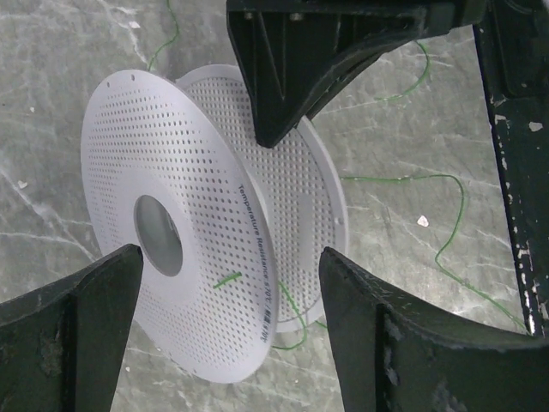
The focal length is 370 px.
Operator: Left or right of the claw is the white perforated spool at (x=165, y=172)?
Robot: left
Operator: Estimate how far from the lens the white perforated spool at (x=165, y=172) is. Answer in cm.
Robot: ~20.0 cm
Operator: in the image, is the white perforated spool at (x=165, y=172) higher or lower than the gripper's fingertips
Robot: higher
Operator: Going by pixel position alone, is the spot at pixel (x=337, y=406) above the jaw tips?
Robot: no
